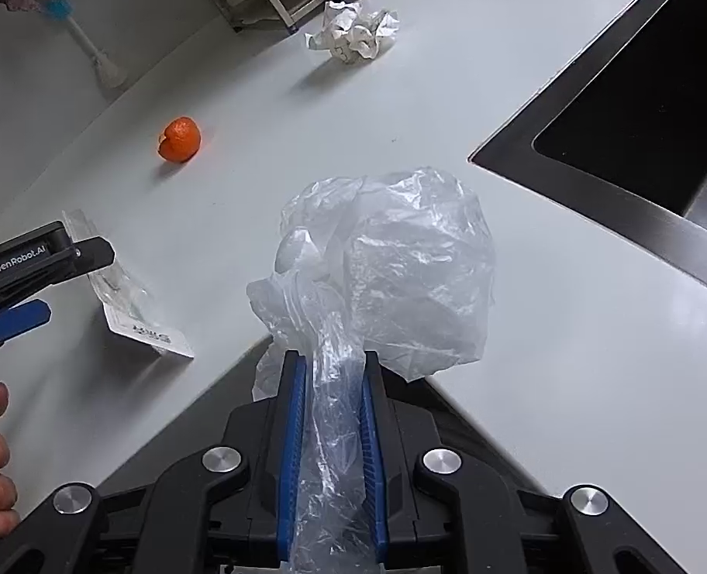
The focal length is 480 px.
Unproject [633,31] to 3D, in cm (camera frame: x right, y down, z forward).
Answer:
(18.2, -15.9, 23.3)

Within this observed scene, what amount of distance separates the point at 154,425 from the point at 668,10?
42.3cm

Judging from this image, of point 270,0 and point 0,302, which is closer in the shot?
point 0,302

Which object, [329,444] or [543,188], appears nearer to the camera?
[329,444]

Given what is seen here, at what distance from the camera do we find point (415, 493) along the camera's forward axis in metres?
0.075

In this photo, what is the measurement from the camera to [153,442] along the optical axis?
227 mm

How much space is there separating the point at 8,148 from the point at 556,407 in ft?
2.525

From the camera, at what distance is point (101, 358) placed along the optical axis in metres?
0.290

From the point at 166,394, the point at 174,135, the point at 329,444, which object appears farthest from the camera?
the point at 174,135

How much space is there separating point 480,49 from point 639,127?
0.406 feet

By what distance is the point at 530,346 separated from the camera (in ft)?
0.535

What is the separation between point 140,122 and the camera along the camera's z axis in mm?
601

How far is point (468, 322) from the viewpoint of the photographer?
13.2 cm

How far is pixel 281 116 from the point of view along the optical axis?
1.228ft

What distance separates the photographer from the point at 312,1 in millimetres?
497

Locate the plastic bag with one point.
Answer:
[388, 266]

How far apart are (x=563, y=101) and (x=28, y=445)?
1.359 feet

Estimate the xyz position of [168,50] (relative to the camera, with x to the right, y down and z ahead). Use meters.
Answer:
(-0.281, -0.361, 0.626)
